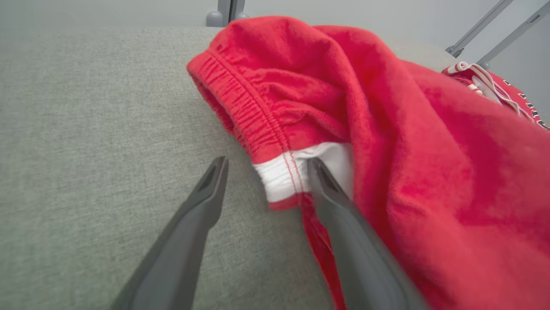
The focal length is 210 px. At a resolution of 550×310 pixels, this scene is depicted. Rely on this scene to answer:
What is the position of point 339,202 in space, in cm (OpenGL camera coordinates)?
(2.4, -2.0, -7.7)

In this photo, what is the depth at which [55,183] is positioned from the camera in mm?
109

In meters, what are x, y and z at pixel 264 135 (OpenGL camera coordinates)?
(-0.005, 0.006, -0.104)

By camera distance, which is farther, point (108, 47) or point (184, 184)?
point (108, 47)

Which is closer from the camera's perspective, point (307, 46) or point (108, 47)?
point (307, 46)

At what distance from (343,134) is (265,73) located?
0.052 m

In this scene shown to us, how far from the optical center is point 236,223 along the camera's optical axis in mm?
123

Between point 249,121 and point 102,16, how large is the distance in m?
0.505

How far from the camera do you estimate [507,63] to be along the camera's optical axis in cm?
80.8

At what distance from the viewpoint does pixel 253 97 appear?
0.346 feet

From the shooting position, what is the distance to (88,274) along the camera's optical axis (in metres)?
0.093

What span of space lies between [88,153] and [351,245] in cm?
15.1

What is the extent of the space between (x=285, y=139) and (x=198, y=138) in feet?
0.240

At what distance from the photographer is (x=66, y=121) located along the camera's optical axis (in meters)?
0.131

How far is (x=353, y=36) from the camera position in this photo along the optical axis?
0.377 ft

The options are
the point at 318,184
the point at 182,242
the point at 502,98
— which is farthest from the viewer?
the point at 502,98

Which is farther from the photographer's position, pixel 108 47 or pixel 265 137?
pixel 108 47

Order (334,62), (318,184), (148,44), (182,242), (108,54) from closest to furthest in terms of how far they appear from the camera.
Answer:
(182,242) < (318,184) < (334,62) < (108,54) < (148,44)

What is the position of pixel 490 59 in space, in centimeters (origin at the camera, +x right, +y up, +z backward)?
(93.7, 38.1, -86.4)

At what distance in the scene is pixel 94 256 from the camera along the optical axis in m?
0.098

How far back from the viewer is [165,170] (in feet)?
0.423

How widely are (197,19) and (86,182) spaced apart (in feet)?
1.577

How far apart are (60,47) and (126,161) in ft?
0.471
